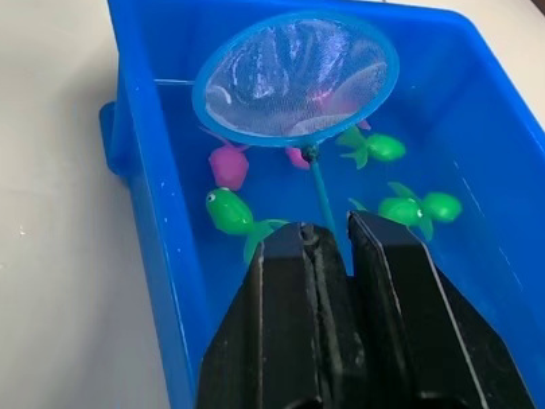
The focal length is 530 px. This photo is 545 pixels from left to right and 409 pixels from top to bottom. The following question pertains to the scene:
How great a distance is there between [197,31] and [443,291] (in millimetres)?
194

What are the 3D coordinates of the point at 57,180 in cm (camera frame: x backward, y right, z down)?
(-22.2, -9.0, -1.0)

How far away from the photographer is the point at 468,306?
6.7 cm

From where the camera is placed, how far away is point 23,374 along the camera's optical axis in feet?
0.582

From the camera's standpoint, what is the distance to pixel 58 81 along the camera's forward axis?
252 millimetres

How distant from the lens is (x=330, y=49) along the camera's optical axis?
0.198 m

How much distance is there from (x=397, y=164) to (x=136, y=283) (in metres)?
0.149

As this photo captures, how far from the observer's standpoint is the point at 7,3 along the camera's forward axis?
275 millimetres

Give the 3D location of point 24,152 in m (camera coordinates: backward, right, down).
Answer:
(-0.226, -0.105, -0.022)

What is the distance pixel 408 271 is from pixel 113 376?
0.145 meters

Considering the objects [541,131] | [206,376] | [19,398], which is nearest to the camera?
[206,376]

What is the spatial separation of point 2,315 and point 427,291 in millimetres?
169

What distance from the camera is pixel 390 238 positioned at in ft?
0.246

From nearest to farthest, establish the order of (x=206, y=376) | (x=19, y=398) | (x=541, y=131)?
(x=206, y=376) → (x=19, y=398) → (x=541, y=131)

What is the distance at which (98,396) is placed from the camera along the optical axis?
179mm

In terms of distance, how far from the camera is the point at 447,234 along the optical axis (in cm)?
26.3

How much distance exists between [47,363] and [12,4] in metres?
0.193

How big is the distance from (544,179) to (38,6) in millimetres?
268

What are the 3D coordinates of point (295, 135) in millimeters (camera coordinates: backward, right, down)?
(-190, 8, -25)

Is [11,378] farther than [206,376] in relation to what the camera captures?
Yes

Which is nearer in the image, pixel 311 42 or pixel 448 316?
pixel 448 316

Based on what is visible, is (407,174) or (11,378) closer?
(11,378)

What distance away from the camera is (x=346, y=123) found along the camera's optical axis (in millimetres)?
197
